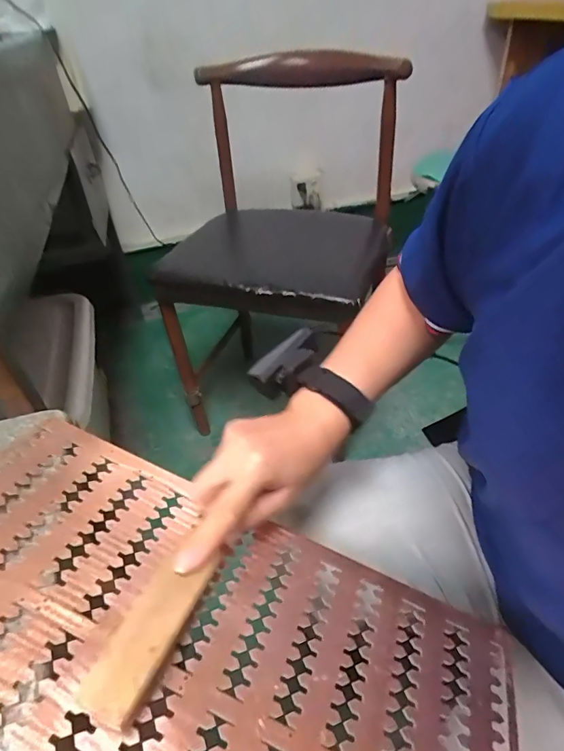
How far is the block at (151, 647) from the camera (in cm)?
25.5
